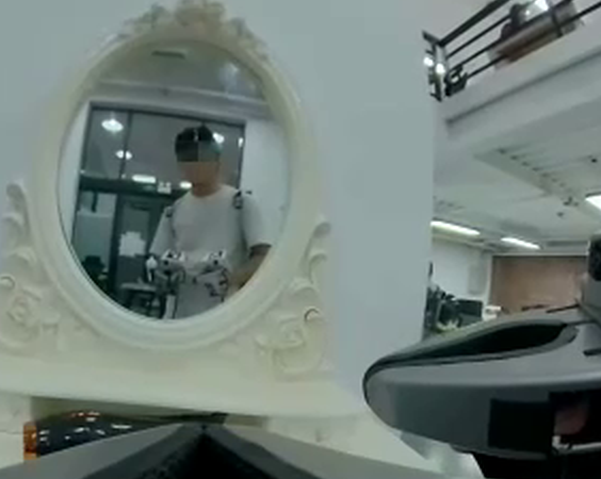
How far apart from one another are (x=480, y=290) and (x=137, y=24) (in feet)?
18.038

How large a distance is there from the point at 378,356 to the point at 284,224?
0.379m

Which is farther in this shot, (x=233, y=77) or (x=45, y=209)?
(x=233, y=77)

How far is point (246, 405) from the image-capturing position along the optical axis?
0.456 metres

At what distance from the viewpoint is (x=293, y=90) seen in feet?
2.131

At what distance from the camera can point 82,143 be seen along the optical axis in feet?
1.651

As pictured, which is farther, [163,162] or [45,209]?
[163,162]

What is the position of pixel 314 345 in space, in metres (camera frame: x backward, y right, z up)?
(-0.628, 0.033, -0.208)

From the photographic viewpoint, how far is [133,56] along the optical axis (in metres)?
0.537

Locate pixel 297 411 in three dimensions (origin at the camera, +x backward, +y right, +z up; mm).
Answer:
(-481, 6, -273)

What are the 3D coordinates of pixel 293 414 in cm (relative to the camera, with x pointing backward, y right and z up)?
(-47.5, 0.0, -27.4)

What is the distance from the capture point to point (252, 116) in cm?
64.0

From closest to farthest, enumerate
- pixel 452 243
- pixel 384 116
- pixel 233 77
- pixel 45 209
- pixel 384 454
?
pixel 45 209 → pixel 384 454 → pixel 233 77 → pixel 384 116 → pixel 452 243

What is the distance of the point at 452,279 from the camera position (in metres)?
4.693

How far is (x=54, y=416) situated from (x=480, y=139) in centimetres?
347.6

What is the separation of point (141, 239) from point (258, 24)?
1.702 ft

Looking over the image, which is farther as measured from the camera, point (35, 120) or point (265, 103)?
point (265, 103)

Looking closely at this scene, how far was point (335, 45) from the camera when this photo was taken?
0.728 meters

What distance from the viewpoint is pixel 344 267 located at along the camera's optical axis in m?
0.691

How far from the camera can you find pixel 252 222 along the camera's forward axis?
0.622 m

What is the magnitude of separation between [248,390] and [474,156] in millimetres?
3379

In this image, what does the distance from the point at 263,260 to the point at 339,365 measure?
0.923 ft

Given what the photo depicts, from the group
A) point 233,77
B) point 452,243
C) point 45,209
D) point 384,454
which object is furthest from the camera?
point 452,243
